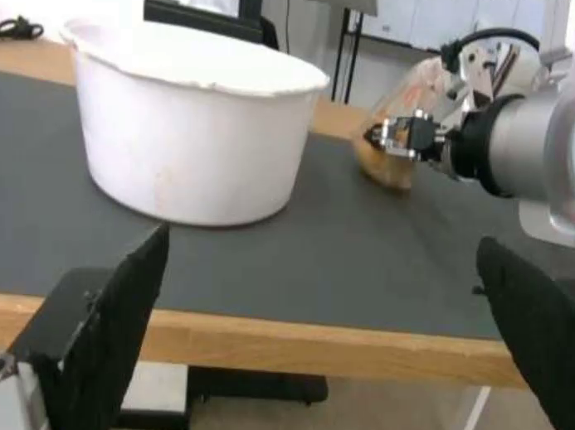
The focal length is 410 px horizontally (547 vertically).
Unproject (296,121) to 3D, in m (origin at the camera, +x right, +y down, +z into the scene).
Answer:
(0.008, -0.059, 0.347)

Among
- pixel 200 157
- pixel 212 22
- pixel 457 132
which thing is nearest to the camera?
pixel 200 157

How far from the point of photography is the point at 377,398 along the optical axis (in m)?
1.439

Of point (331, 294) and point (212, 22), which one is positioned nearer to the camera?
point (331, 294)

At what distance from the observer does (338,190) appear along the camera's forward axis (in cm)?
47.8

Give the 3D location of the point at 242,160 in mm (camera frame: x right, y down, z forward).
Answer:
(-36, -33, 327)

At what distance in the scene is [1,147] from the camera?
385 millimetres

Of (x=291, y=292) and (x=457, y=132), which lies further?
(x=457, y=132)

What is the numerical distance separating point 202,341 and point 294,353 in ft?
0.209

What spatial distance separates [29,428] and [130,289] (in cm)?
4.0

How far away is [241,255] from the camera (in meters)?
0.329

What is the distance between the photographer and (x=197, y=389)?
1275mm

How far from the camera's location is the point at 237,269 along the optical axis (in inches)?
12.34

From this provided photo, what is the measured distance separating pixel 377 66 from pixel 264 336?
10.484 ft

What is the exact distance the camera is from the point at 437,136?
0.403 metres

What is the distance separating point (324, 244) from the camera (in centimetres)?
37.1

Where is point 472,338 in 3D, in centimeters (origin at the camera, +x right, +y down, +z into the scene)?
(14.3, 7.2, 30.5)

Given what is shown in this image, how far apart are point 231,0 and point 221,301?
1.942 feet

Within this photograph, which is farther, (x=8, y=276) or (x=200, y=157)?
(x=200, y=157)

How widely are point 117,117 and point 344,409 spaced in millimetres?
1248

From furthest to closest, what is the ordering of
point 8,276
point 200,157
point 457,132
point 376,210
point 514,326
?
1. point 376,210
2. point 457,132
3. point 200,157
4. point 8,276
5. point 514,326

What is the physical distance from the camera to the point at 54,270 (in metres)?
0.269

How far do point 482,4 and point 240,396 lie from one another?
2811 millimetres
